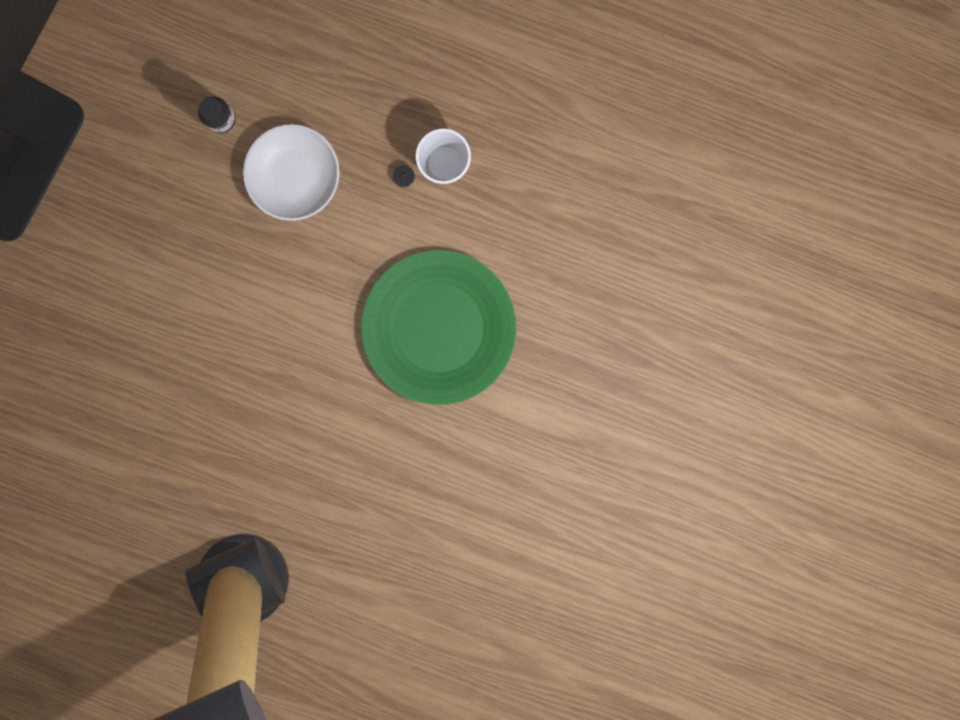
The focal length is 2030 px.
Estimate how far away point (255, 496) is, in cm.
282.4
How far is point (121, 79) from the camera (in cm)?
282.7
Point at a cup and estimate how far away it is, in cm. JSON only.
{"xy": [443, 156], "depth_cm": 282.2}
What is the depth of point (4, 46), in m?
2.593
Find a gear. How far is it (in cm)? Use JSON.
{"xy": [403, 171], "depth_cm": 280.7}
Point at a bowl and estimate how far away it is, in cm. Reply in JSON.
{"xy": [291, 172], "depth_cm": 282.2}
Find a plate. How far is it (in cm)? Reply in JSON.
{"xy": [439, 327], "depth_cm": 282.1}
